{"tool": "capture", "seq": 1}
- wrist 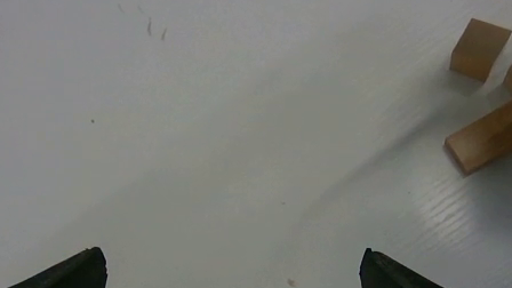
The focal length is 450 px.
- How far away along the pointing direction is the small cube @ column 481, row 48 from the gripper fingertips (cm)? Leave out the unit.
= 15.9
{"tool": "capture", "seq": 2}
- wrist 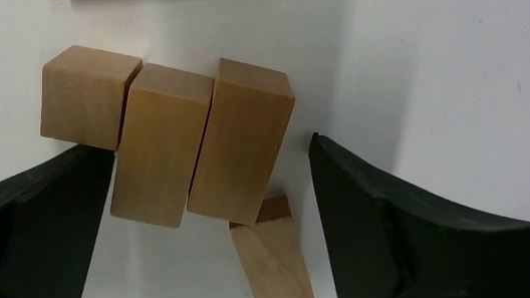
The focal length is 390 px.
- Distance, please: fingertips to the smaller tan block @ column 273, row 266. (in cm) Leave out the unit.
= 5.8
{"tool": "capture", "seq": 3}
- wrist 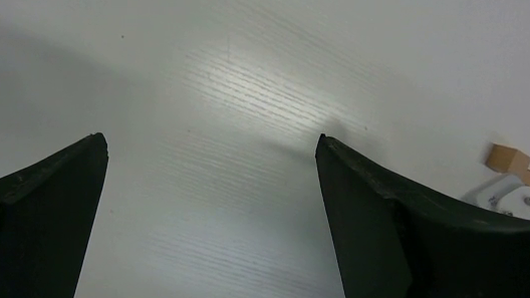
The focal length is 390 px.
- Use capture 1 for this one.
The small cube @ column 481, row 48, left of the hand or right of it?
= right
